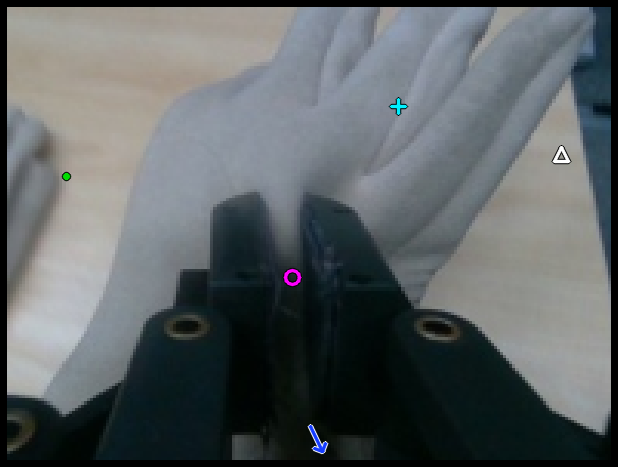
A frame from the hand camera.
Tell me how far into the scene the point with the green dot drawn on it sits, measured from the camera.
24.7 cm
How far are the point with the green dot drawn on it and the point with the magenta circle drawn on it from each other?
19.2 cm
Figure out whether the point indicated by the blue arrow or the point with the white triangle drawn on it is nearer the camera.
the point indicated by the blue arrow
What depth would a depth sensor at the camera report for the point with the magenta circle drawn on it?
9.6 cm
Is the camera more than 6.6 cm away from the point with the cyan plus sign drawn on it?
yes
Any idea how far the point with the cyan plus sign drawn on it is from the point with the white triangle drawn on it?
18.4 cm
